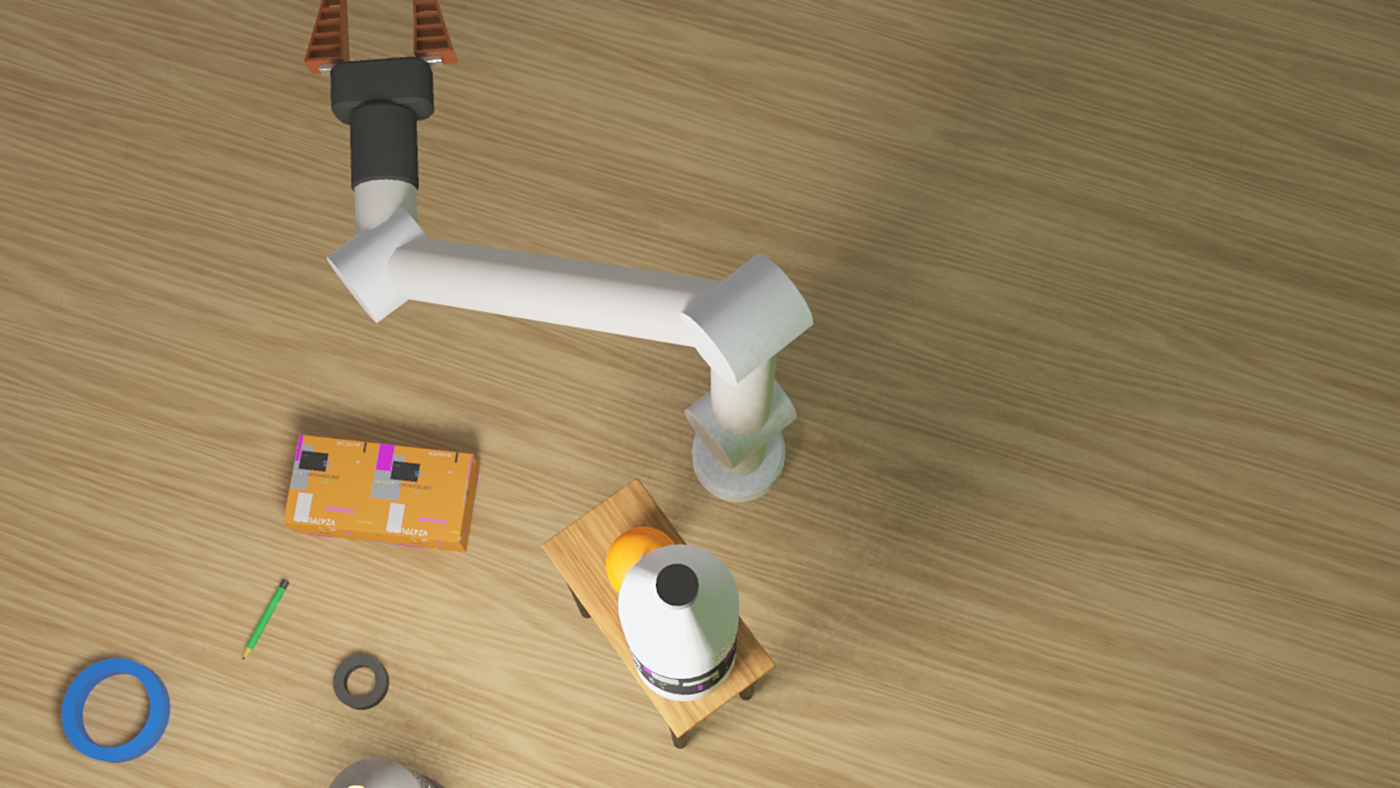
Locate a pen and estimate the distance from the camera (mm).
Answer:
[266,617], 1790 mm

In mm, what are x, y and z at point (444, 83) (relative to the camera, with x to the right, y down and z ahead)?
(-288, -350, 1967)

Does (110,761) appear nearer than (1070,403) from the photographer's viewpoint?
Yes

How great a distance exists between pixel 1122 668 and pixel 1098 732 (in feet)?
0.23

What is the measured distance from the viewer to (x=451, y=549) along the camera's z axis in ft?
5.93

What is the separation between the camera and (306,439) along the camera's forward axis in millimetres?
1794

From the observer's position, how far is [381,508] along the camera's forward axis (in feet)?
5.82

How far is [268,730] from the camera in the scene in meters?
1.77

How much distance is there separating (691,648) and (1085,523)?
705 mm

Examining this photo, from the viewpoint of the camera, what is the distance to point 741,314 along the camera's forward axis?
1.37 meters

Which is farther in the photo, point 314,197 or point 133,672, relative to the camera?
point 314,197

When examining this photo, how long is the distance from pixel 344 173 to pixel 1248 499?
1.04 meters

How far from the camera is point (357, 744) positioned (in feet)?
5.78

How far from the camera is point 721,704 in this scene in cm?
148.0

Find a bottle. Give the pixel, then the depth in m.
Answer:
[681, 621], 1.221 m

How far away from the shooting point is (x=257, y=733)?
176.5cm

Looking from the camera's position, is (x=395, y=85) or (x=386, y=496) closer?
(x=395, y=85)

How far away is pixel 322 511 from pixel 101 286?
0.38 metres

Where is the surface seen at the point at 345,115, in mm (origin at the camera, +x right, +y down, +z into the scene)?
(-326, -256, 1608)
